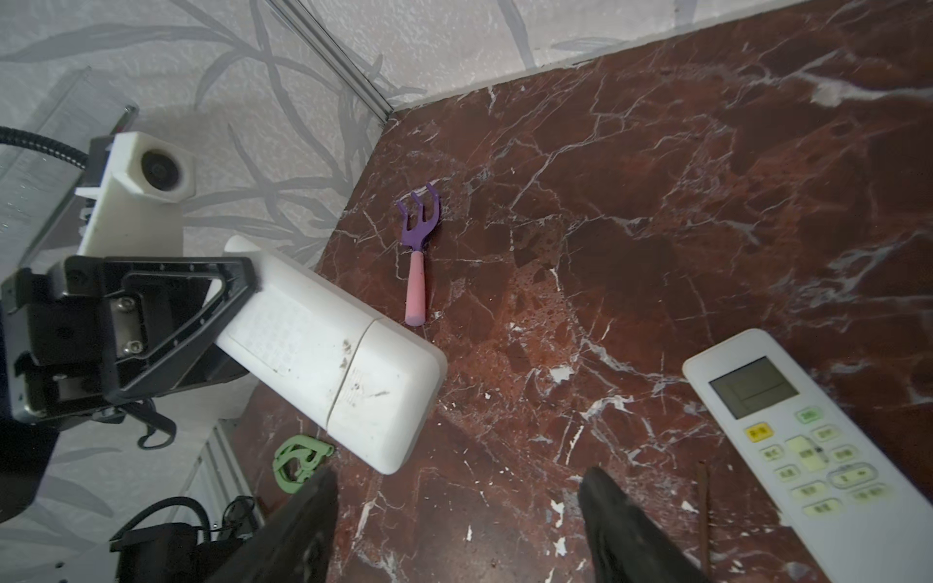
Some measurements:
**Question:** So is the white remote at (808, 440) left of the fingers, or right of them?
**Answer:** Right

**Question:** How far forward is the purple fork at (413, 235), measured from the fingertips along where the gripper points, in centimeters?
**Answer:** 41.8 cm

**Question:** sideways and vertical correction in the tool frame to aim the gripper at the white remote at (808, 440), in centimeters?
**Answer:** Right by 20.4 cm; down by 6.7 cm

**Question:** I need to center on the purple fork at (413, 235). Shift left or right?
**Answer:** Left

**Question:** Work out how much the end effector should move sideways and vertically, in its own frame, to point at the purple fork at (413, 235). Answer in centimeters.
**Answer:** Left by 5.7 cm; down by 6.3 cm

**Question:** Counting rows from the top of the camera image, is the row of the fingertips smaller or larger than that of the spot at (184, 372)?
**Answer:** Larger

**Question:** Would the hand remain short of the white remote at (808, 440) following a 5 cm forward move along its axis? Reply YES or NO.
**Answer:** YES

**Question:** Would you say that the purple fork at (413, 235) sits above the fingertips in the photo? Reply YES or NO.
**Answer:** YES

